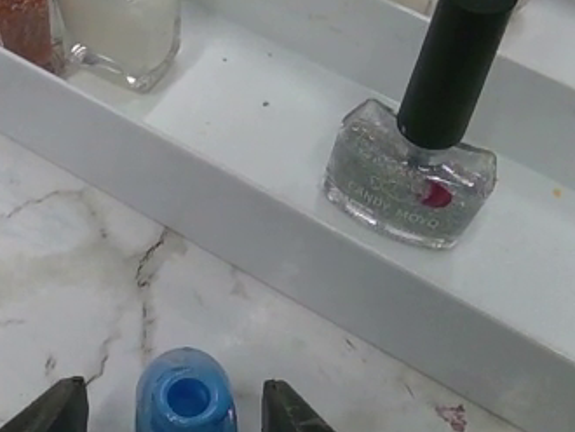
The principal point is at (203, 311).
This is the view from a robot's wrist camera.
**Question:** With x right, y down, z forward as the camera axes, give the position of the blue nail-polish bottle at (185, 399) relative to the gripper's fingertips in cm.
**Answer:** [0.3, -0.2, -2.1]

